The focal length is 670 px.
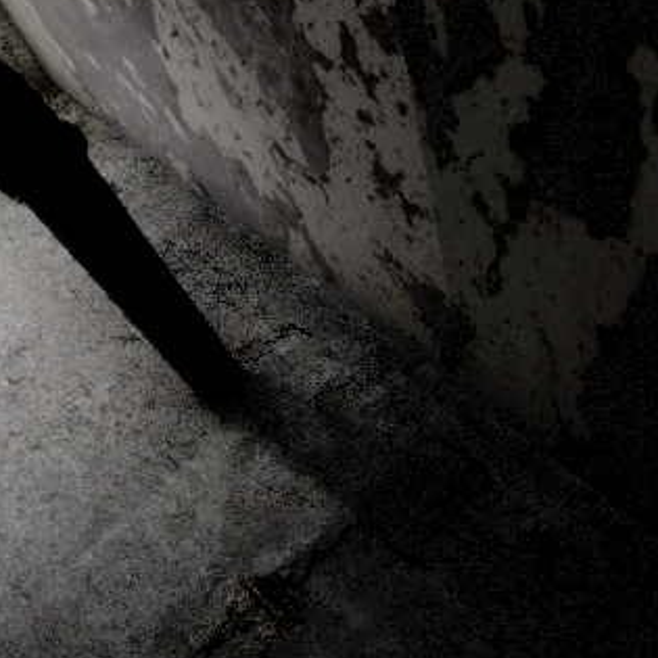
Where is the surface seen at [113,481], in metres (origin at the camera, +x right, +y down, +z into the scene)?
(-2.33, 1.75, 7.82)

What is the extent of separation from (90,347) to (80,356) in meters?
0.16

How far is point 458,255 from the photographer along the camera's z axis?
5349 millimetres

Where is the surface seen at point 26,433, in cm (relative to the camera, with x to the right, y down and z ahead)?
(-345, 132, 854)

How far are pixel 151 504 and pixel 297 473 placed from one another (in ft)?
5.33

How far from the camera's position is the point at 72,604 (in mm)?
7051

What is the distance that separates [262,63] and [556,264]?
2984 mm

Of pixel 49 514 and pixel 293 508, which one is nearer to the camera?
pixel 293 508

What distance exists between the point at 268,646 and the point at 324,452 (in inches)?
82.4

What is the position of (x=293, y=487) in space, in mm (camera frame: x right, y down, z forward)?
(-367, 1720, 7152)

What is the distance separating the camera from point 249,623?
21.0 ft

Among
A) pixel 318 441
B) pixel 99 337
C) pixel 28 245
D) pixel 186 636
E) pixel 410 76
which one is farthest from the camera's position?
pixel 28 245

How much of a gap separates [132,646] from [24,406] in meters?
3.46

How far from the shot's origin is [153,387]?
333 inches

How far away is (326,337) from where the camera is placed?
8224 mm

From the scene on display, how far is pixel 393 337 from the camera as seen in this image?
7927mm

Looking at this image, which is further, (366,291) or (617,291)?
(366,291)

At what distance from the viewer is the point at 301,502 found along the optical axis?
702 cm

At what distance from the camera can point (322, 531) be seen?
6.76 metres

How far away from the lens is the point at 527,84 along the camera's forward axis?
357cm

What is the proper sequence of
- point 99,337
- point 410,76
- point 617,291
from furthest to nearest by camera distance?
point 99,337 > point 410,76 > point 617,291

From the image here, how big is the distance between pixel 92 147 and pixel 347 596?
807 centimetres

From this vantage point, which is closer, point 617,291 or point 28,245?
point 617,291
